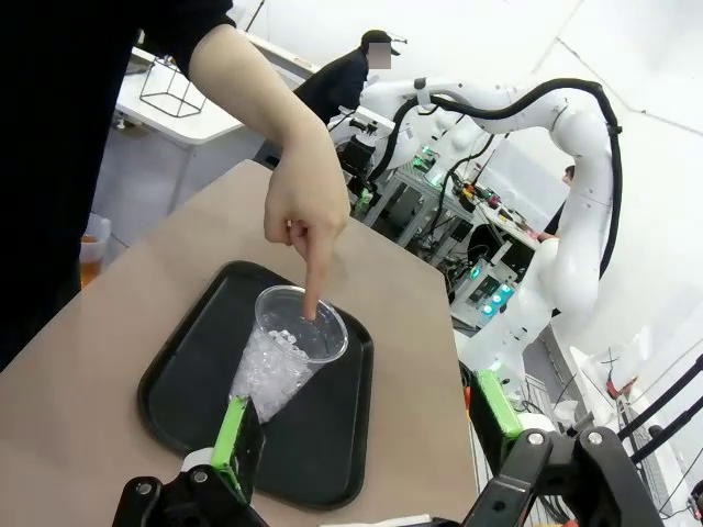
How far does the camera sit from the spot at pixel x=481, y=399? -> 13.0 centimetres
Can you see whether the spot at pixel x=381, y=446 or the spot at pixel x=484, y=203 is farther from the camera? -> The spot at pixel x=484, y=203
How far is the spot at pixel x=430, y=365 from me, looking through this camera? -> 70.0 centimetres
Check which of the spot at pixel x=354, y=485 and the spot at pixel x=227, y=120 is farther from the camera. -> The spot at pixel x=227, y=120
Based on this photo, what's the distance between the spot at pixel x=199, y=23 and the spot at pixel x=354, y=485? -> 56.4 centimetres
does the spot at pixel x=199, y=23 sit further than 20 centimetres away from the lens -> Yes
